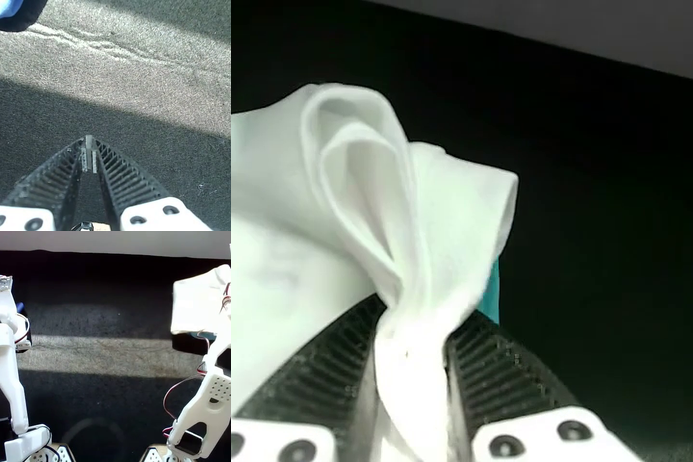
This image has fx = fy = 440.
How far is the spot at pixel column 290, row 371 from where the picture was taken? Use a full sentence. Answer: Seen from the camera, the spot at pixel column 290, row 371 lies at a depth of 9.2 cm.
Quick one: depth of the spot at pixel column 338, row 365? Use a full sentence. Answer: From the viewpoint of this photo, the spot at pixel column 338, row 365 is 9.7 cm away.
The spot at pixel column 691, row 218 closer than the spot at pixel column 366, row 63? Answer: No.
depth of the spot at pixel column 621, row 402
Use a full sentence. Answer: The z-distance from the camera to the spot at pixel column 621, row 402 is 26.5 cm.
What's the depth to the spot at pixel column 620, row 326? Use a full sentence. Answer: The camera is separated from the spot at pixel column 620, row 326 by 27.7 cm.
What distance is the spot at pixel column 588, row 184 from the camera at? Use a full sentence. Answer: Looking through the camera, the spot at pixel column 588, row 184 is about 29.7 cm away.
